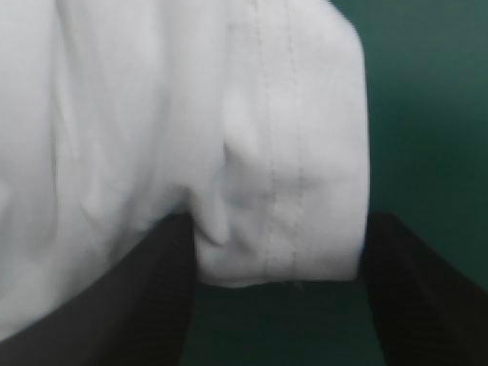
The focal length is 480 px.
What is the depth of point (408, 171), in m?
0.117
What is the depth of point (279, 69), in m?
0.105
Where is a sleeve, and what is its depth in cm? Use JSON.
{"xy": [289, 221], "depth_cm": 11.3}
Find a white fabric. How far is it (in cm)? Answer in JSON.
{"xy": [158, 68], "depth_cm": 10.3}
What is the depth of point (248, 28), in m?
0.102
